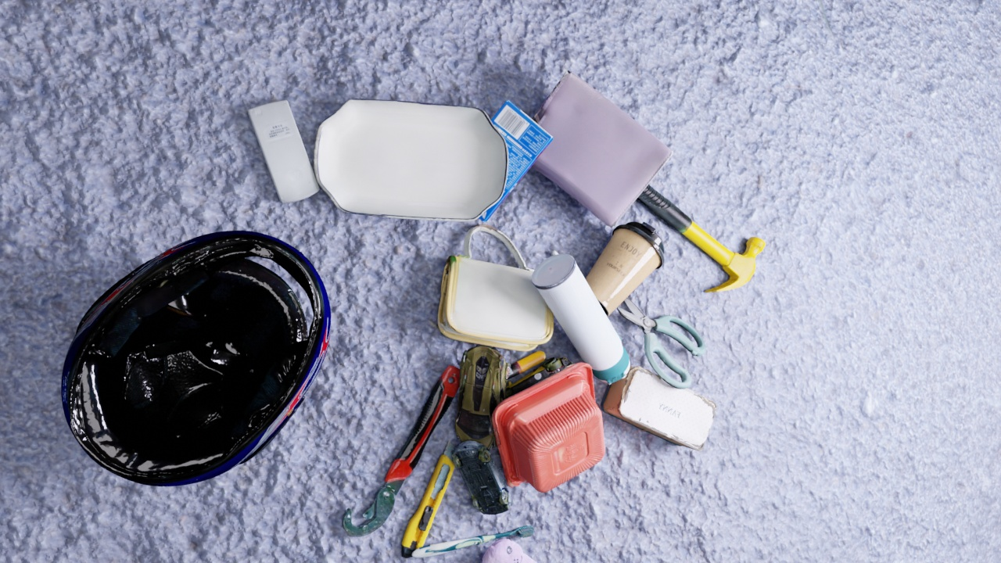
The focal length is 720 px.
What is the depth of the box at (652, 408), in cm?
112.8
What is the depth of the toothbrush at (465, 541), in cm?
103.9
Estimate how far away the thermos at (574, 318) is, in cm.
105.2
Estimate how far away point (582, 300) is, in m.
1.112
